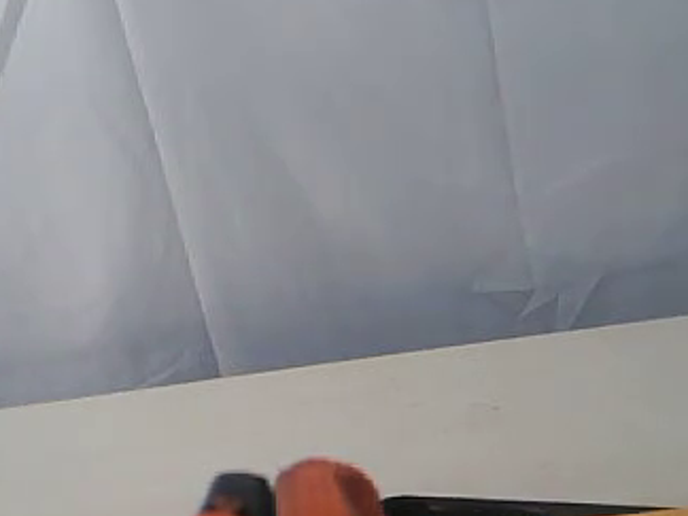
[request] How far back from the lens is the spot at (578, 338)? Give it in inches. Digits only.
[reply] 26.0
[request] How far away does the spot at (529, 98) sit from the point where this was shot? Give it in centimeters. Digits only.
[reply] 66.8
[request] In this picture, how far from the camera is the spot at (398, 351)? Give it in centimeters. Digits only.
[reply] 75.0
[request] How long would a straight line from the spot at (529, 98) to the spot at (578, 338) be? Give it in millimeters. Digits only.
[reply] 153
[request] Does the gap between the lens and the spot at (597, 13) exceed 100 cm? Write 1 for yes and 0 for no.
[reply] 0
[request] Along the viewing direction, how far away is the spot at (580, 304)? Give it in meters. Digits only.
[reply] 0.719
